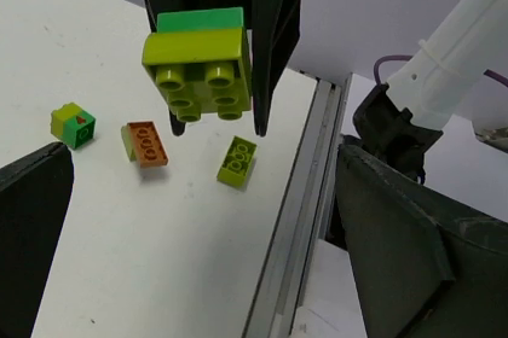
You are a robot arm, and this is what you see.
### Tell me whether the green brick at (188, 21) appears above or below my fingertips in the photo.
Above

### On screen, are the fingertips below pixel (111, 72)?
Yes

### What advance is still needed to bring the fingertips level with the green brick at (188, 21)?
About 4.8 cm

